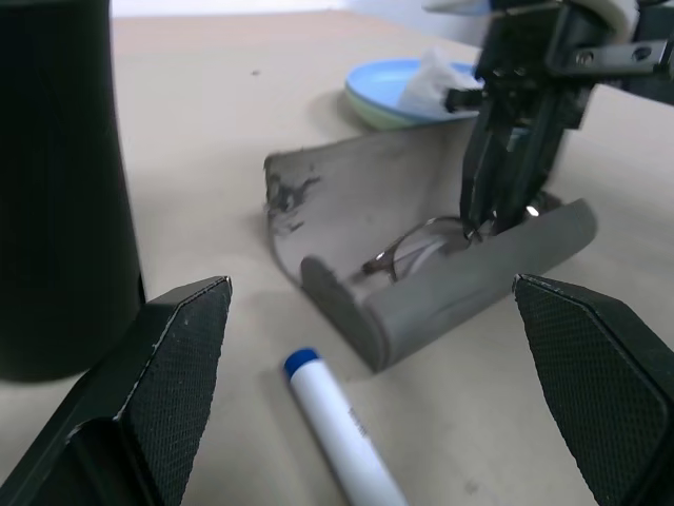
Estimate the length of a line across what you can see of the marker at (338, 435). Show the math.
Actual span ~ 1.4 cm
Edges: (322, 445), (360, 423)
Span in pixels = sqrt((360 - 322)**2 + (445 - 423)**2) = 44 px
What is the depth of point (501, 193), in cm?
20.6
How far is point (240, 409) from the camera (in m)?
0.142
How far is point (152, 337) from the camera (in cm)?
6.7
